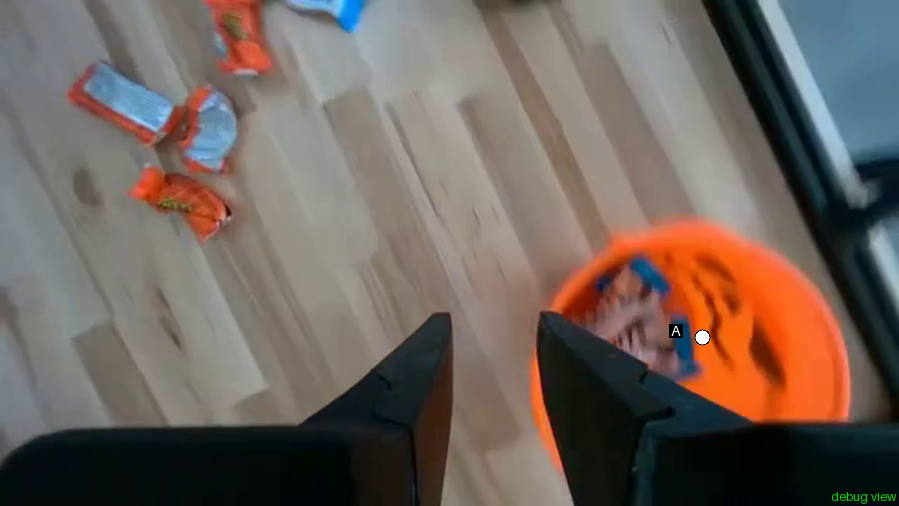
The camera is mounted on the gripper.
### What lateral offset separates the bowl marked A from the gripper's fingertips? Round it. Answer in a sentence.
Centering the tool tip on the bowl marked A calls for a sideways translation of 15 cm right.

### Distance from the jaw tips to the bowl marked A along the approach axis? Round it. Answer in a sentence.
Moving straight along its axis, the tool tip reaches the level of the bowl marked A after 17 cm.

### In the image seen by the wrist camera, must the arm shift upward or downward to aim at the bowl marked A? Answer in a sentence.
In the camera picture, the jaws need to travel toward the bowl marked A by going down.

